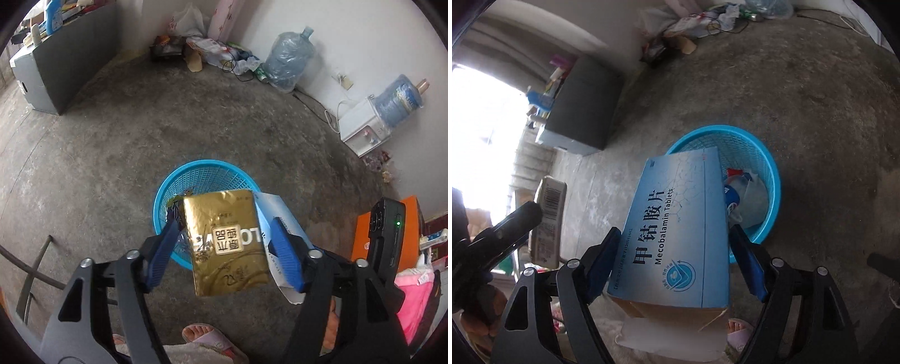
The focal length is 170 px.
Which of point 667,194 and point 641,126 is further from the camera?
point 641,126

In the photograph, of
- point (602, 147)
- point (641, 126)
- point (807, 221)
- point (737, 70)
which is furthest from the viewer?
point (602, 147)

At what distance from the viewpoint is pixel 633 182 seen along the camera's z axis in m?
0.738

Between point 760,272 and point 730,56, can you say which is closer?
point 760,272

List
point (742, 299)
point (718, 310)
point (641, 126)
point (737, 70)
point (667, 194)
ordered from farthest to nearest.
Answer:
1. point (641, 126)
2. point (737, 70)
3. point (742, 299)
4. point (667, 194)
5. point (718, 310)

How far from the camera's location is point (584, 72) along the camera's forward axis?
0.786 meters

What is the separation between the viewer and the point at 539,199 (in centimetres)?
10.6

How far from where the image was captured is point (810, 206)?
1.094 feet

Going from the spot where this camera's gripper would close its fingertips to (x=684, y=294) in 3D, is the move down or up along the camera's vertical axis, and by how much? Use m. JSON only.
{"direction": "down", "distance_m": 0.017}

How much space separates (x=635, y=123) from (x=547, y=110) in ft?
1.699

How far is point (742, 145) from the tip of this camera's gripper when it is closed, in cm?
24.2

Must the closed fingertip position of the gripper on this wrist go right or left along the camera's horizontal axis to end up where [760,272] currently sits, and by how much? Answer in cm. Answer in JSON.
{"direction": "right", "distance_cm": 4.1}

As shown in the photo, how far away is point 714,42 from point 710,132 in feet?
2.341

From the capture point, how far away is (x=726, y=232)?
0.091 meters

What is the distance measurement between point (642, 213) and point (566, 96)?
0.991m

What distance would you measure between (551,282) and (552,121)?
936 millimetres

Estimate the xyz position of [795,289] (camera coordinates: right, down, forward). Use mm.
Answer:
(59, 50, 56)

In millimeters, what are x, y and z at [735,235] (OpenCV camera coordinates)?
(40, 32, 103)

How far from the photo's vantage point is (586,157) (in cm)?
112.2

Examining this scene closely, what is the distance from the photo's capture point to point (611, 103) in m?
0.984

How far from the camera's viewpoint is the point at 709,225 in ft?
0.318

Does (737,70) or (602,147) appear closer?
(737,70)

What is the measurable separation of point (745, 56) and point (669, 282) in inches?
30.68

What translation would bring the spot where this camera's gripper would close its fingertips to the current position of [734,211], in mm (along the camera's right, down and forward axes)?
(138, 24, 248)

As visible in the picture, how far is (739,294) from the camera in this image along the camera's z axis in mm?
393

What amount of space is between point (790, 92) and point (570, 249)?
1517 mm

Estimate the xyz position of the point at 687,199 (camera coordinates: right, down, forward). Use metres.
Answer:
(0.009, 0.010, 0.113)
